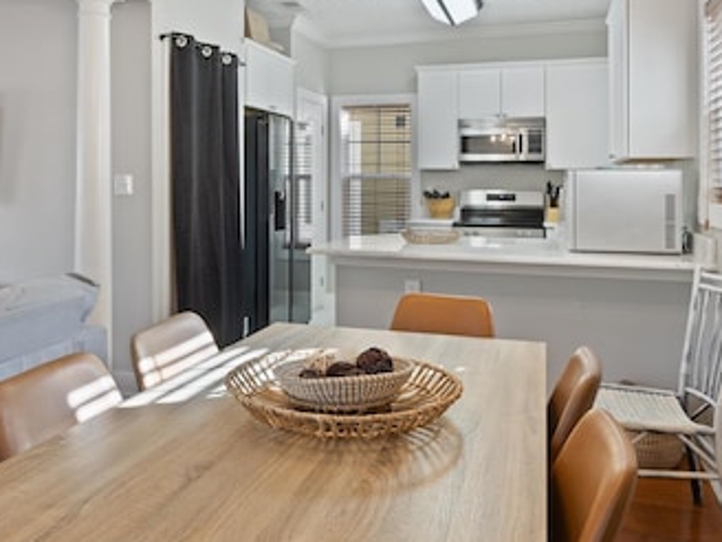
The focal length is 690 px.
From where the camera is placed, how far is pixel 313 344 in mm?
2061

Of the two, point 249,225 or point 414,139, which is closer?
point 249,225

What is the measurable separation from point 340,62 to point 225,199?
2.59 meters

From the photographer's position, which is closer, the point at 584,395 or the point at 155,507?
the point at 155,507

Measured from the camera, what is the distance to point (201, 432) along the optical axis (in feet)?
4.37

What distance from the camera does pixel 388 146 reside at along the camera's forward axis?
20.9ft

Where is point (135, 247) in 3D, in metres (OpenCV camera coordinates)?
(-1.30, -0.14, 3.88)

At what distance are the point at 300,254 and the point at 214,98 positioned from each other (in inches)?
72.9

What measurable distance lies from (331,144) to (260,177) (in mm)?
1573

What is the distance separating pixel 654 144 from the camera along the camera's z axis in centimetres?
317

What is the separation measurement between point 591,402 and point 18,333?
6.06 ft

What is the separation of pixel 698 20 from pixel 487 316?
1667mm

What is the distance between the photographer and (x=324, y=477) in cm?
114

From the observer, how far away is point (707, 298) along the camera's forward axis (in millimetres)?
2686

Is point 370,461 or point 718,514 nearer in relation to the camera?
point 370,461

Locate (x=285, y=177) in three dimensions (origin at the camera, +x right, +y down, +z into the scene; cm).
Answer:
(-62, -76, 548)

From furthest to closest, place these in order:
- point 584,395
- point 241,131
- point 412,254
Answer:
1. point 241,131
2. point 412,254
3. point 584,395

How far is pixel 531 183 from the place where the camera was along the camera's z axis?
600 cm

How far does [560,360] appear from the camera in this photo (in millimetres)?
3448

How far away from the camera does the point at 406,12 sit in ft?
17.6

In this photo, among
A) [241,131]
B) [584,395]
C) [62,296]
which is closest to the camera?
[584,395]

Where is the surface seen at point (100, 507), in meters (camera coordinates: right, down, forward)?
(-0.39, 0.35, 1.02)

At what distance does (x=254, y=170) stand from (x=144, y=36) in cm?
139
